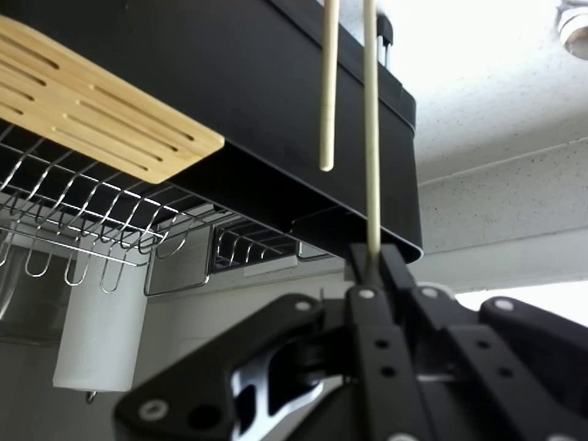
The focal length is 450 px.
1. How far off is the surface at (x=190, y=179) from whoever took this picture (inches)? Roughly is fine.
Approximately 10 inches.
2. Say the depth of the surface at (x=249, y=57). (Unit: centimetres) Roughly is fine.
Maybe 23 centimetres.
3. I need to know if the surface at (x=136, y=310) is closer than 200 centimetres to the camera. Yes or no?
yes
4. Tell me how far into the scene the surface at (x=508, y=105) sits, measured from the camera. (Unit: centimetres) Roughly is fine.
I'd estimate 46 centimetres.
